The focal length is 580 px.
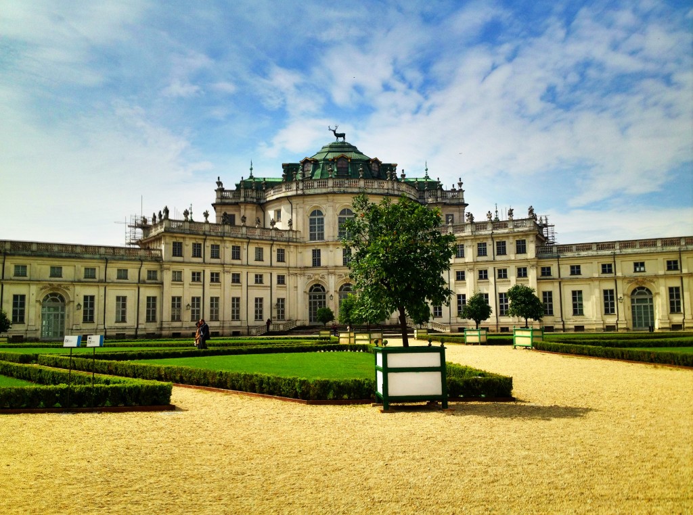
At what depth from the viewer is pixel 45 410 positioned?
12547 mm

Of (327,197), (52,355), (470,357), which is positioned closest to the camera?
(52,355)

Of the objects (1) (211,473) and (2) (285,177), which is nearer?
(1) (211,473)

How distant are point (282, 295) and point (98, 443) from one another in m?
45.2

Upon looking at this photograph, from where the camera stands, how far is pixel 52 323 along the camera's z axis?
142 feet

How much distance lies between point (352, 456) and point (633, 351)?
743 inches

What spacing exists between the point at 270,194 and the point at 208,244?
11.1 metres

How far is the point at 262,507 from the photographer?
21.8ft

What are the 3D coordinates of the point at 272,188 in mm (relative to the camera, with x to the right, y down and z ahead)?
(-7613, -7057, 59375)

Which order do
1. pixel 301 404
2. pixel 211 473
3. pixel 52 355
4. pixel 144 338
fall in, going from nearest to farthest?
pixel 211 473 → pixel 301 404 → pixel 52 355 → pixel 144 338

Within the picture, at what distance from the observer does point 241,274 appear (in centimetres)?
5219

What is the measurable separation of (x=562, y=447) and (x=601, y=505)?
8.52ft

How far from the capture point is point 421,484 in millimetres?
7371

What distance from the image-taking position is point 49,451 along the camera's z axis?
353 inches

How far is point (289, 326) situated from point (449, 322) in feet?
48.1

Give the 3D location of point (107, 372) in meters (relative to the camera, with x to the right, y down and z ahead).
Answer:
(-7.89, 3.82, 19.12)

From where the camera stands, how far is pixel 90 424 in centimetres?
1120

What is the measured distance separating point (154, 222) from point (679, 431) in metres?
49.3

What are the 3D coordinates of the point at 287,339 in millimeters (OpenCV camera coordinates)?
(-3744, 5260, 36969)

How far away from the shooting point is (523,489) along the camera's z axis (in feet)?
23.5

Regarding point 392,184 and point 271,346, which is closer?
point 271,346

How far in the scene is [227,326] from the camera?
5069 centimetres

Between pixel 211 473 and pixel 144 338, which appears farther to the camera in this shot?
pixel 144 338
